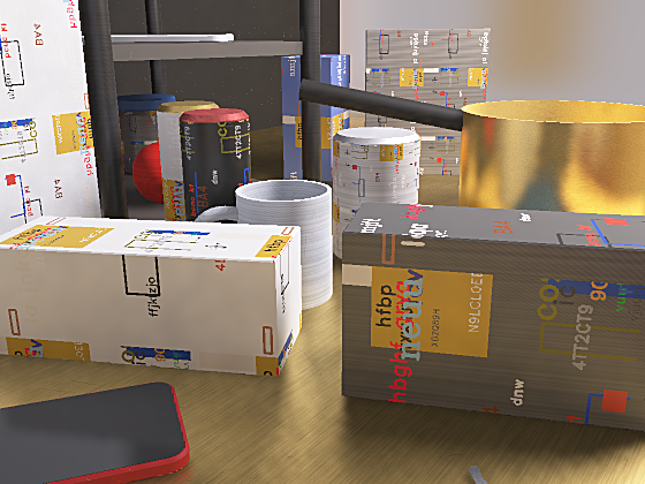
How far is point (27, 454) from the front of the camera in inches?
11.72

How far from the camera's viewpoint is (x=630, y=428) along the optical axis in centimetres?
32.7

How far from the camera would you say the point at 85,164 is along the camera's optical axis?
1.624 feet

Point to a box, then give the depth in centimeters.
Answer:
(145, 293), 37.7 centimeters

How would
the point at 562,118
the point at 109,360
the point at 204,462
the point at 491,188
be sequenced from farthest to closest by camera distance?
the point at 562,118, the point at 491,188, the point at 109,360, the point at 204,462

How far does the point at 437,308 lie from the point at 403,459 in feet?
0.246

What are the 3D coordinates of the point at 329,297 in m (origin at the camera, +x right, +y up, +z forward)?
(0.006, -0.042, 0.491)

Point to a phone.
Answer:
(169, 38)

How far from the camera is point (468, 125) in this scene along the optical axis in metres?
0.640

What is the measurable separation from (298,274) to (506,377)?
0.150m

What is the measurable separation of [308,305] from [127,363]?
0.446 ft

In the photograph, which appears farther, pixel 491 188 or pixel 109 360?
pixel 491 188

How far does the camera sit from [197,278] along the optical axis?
1.208 feet

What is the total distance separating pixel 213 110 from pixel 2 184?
162 millimetres

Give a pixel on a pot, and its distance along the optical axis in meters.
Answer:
(539, 149), 0.578 meters

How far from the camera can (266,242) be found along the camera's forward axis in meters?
0.389

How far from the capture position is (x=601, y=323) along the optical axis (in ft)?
1.031

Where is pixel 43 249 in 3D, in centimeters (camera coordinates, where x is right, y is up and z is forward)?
(-16.3, -0.4, 38.0)

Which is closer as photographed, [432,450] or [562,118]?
[432,450]

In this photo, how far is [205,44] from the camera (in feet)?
2.020
